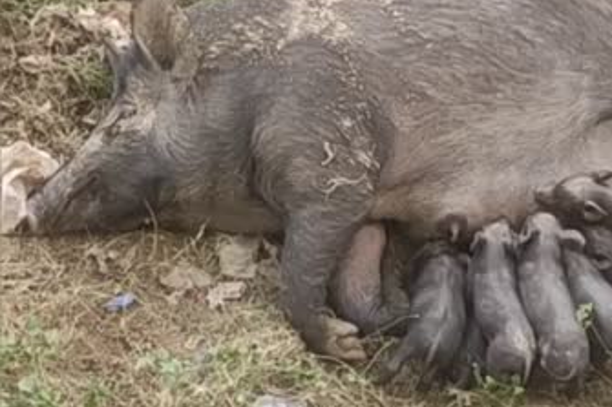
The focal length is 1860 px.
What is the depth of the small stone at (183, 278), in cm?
522.3
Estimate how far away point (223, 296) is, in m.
5.191
